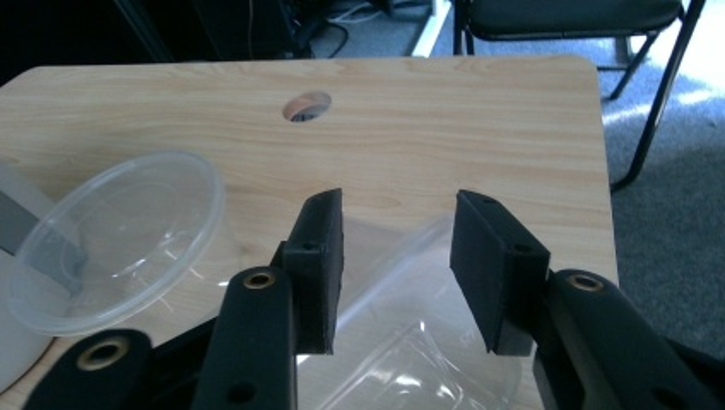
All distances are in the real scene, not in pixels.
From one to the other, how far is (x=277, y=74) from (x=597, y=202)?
338 mm

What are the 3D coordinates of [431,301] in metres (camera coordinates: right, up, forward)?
(0.039, -0.055, 0.209)

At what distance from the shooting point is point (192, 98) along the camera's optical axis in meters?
0.423

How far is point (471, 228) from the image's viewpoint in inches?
3.73

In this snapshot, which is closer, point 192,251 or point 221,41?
point 192,251

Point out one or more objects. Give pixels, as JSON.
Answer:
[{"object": "clear round dish", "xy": [118, 238]}]

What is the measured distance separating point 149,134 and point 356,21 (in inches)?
66.88

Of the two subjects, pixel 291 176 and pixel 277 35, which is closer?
pixel 291 176

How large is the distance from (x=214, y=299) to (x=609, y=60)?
1.447m

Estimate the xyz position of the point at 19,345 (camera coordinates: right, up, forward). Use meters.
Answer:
(-0.208, -0.086, 0.225)

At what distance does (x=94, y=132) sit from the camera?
42.0cm

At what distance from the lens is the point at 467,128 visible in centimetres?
29.6

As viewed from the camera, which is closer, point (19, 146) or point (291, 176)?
point (291, 176)

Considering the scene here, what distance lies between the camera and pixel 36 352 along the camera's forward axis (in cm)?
23.3

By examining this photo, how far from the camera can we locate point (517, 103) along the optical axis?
30.4cm

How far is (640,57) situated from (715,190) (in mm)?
403

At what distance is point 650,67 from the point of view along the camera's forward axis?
47.59 inches

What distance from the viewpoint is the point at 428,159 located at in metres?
0.283
